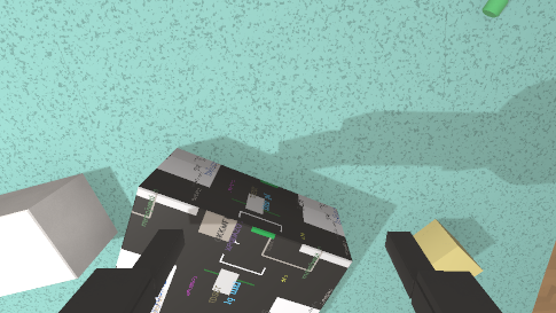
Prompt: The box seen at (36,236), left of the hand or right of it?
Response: Left

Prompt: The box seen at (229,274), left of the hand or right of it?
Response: Left

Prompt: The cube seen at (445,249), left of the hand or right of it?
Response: Right

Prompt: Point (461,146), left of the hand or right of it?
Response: Right

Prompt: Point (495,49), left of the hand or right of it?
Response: Right

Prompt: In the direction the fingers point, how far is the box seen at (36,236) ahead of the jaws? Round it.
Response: ~1 in

